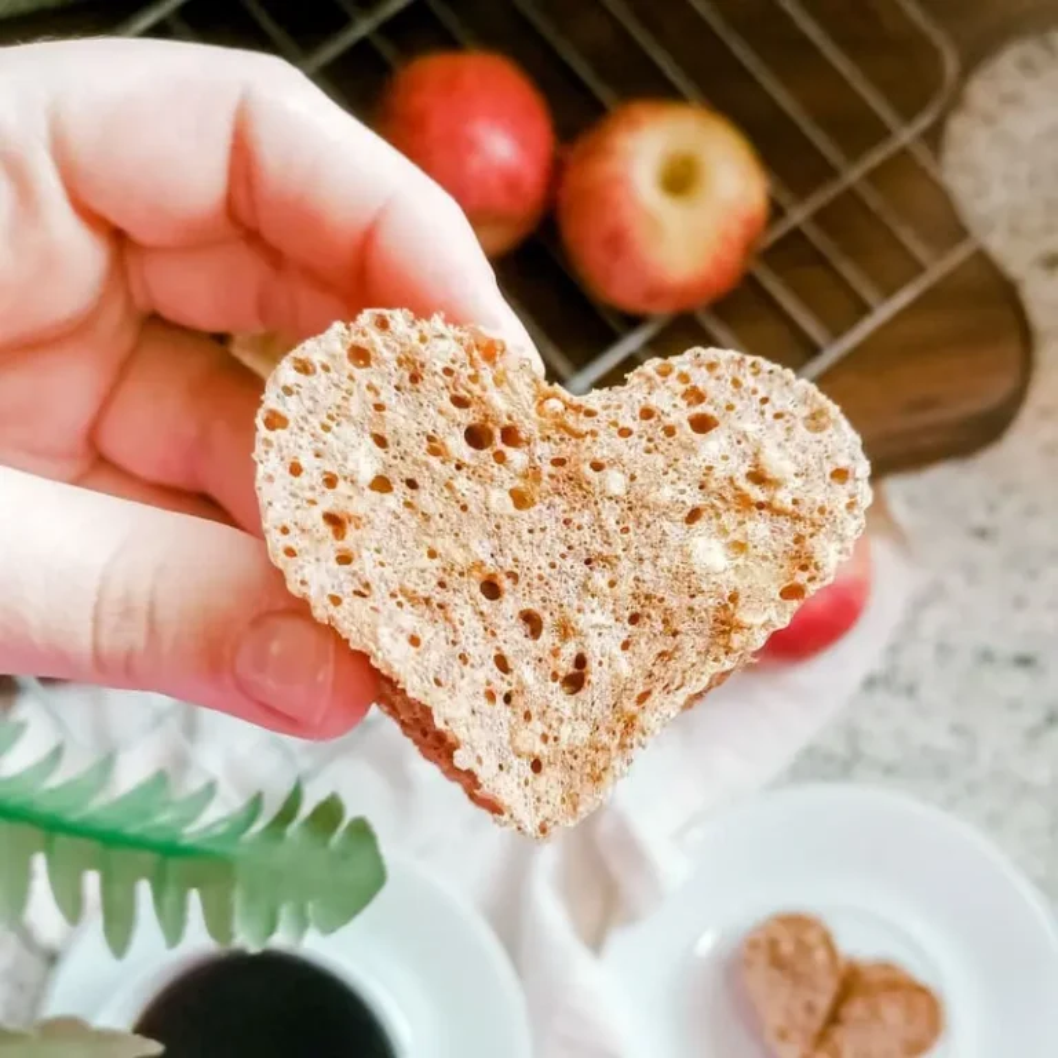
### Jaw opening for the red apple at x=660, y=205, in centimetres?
about 6.8 cm

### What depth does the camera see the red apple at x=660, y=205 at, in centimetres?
about 60.8 cm

